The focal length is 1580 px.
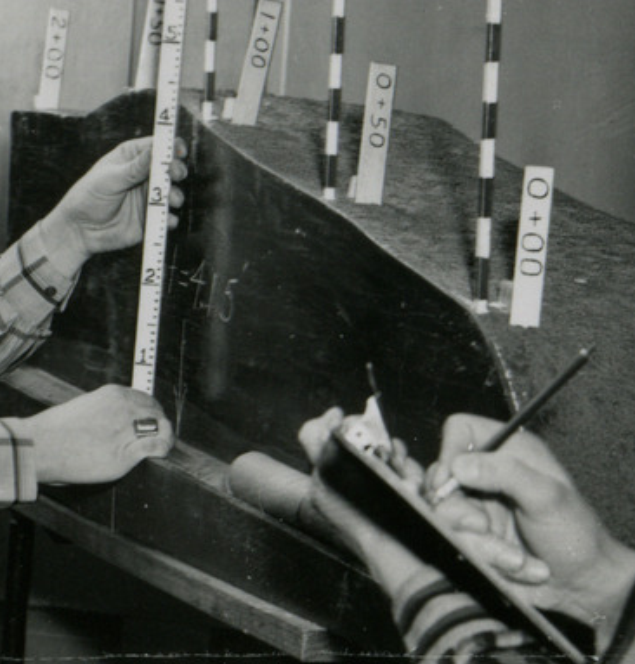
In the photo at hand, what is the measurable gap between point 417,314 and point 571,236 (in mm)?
165

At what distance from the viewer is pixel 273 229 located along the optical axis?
1457 mm

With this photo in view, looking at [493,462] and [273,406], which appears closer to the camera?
[493,462]

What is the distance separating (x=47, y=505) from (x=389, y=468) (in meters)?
0.48

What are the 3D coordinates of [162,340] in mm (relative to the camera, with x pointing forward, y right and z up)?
(1520, -150, -8)

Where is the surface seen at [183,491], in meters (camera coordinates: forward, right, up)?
(1.49, -0.13, -0.15)

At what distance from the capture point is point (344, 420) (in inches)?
54.2

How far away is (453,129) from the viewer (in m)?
1.50

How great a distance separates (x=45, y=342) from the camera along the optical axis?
1577 millimetres

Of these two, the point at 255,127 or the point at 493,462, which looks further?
the point at 255,127

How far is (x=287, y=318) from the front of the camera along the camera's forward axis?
1.45 m

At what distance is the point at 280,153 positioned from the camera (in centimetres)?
148

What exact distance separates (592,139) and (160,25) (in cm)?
43

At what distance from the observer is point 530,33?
145 cm

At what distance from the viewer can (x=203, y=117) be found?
1.50m

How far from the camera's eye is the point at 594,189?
1.44 meters

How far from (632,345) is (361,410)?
24 centimetres

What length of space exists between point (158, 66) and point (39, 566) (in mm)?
580

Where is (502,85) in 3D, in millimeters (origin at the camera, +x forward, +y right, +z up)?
(1467, 171, 228)

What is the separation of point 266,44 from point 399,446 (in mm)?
429
